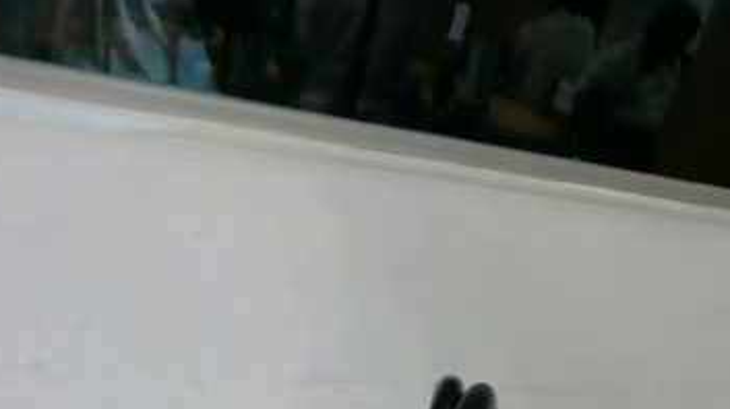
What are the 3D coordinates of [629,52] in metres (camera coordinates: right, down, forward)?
(0.272, -0.156, 0.668)

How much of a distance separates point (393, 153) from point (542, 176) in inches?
5.67

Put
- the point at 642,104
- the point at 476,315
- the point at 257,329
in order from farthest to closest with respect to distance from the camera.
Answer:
1. the point at 642,104
2. the point at 476,315
3. the point at 257,329

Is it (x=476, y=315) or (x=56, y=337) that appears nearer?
(x=56, y=337)

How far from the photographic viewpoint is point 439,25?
625 mm

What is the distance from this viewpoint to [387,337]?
0.622 metres

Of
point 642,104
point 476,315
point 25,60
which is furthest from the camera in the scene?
point 642,104

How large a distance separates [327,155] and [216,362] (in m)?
0.208

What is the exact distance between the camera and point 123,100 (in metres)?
0.517

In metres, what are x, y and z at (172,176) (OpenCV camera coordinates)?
(-0.145, -0.021, 0.532)

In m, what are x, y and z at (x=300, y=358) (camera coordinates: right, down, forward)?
(-0.056, 0.139, 0.613)

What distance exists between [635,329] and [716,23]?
335 millimetres

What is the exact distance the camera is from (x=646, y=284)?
66.2 cm

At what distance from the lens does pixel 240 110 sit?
0.553 m

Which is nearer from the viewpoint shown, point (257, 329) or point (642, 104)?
point (257, 329)

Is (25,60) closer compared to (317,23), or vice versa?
(25,60)

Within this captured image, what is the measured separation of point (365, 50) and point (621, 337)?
0.393m

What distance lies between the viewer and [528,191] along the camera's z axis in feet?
1.957

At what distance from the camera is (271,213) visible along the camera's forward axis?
0.558 metres

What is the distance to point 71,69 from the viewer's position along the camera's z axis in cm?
57.3

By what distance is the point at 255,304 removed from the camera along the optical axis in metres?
0.584

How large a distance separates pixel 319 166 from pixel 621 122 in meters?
0.342

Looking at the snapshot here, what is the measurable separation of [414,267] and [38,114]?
31.6 cm
